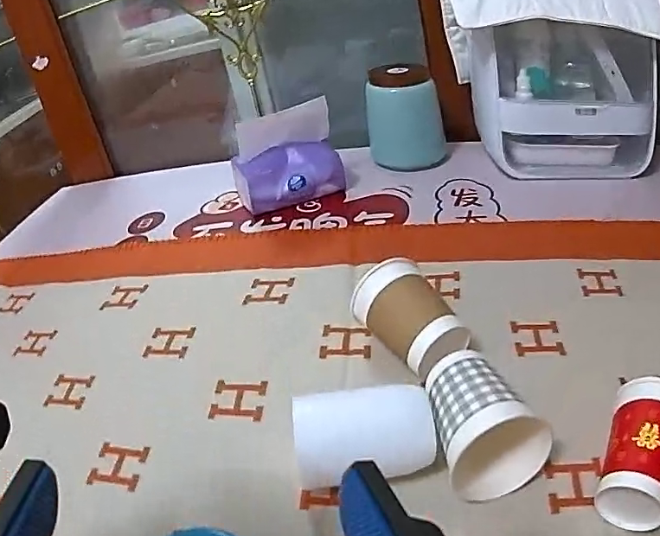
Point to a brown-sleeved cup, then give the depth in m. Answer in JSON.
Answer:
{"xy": [407, 309], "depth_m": 0.404}

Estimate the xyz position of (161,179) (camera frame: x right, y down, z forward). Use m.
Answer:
(-0.282, -0.156, 0.864)

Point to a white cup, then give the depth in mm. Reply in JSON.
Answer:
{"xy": [361, 431], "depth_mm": 317}

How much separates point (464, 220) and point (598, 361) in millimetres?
254

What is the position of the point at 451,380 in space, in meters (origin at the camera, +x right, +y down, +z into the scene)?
(0.082, 0.072, 0.340)

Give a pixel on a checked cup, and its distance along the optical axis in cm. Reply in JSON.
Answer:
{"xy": [485, 426], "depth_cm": 28.7}

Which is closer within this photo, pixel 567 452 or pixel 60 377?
pixel 567 452

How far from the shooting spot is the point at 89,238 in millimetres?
714

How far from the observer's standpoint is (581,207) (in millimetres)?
608

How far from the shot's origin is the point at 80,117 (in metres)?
0.858

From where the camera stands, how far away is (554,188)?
25.93 inches

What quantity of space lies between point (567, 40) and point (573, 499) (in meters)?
0.537

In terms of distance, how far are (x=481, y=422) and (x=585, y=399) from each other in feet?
0.459

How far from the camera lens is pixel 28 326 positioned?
54.4 centimetres

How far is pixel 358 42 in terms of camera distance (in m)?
0.797

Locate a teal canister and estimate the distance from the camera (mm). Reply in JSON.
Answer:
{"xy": [405, 115], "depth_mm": 697}

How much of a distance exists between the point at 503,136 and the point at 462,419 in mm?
456

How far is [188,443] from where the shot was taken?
384 millimetres

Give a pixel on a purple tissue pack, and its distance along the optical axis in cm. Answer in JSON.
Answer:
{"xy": [288, 175], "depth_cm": 67.9}

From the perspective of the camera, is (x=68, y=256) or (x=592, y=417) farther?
(x=68, y=256)

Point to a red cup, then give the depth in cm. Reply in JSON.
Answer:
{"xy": [641, 452], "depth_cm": 26.6}

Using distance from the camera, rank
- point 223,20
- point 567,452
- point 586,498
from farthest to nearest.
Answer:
point 223,20 → point 567,452 → point 586,498

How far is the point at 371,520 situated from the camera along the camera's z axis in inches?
3.93
